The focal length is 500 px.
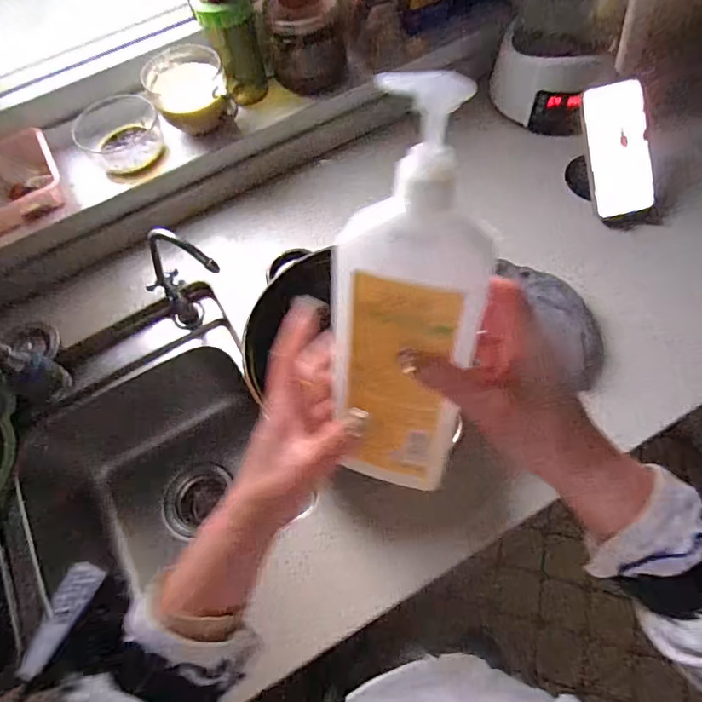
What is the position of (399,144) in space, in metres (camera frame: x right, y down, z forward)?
(0.079, -0.339, 0.816)

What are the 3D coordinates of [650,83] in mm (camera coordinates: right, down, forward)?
(374, -334, 621)

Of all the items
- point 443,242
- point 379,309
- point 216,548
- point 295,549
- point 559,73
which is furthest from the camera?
point 559,73

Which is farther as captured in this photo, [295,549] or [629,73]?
[629,73]

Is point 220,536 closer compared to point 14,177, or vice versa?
point 220,536

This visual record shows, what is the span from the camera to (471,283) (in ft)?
0.87

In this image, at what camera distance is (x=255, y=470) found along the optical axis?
32.4 centimetres

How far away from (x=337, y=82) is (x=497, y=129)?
10.05 inches

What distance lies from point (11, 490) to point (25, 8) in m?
0.69

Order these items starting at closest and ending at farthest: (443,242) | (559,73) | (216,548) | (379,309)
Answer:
1. (443,242)
2. (379,309)
3. (216,548)
4. (559,73)

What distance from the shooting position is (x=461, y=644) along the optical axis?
0.50 metres

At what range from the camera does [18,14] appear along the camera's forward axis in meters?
0.72

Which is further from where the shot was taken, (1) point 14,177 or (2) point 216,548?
(1) point 14,177

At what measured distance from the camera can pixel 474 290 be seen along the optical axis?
0.875 ft

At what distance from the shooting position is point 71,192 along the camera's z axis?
2.267 feet

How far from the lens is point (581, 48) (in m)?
0.67

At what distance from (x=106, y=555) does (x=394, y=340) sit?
62.6 cm

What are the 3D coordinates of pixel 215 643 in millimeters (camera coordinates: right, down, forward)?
(-83, 179, 305)

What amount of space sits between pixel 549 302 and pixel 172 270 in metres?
0.49

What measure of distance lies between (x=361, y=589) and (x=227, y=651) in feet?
0.70

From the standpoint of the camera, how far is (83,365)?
65.1cm

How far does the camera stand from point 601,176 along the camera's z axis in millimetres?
650

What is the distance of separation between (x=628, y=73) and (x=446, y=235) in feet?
1.83
